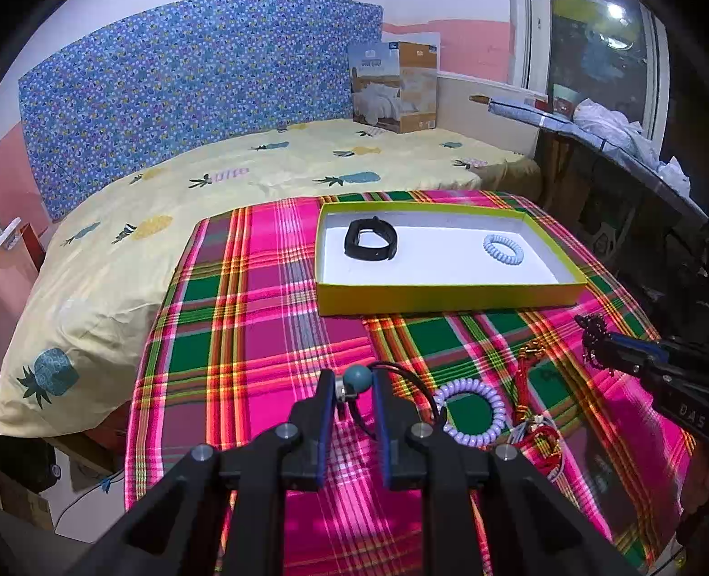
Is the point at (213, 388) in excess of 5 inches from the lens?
yes
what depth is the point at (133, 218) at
approximately 22.5 inches
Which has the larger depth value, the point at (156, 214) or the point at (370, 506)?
the point at (156, 214)
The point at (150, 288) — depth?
approximately 14.3 inches
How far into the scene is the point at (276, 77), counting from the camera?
approximately 41.3 inches
